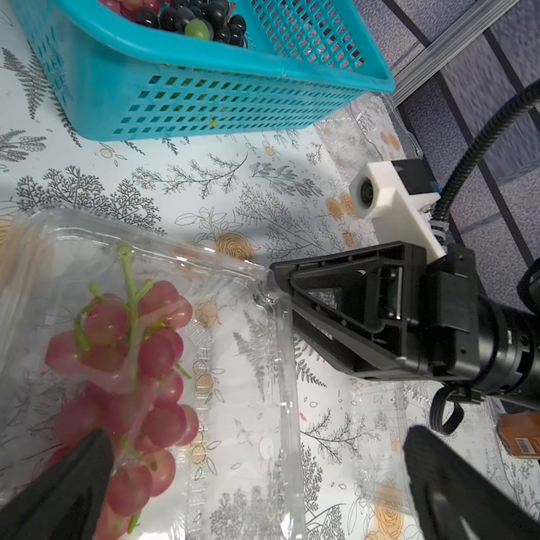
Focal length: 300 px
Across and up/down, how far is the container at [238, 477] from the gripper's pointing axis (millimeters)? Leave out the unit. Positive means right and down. [-9, 107]
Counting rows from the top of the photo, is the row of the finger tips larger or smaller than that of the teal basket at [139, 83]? larger
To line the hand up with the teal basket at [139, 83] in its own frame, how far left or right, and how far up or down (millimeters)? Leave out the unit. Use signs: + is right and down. [-60, -97]
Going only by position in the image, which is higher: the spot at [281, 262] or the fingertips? the spot at [281, 262]
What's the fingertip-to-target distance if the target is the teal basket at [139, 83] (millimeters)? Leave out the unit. 166
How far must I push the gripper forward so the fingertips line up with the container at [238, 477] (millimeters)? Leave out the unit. 52
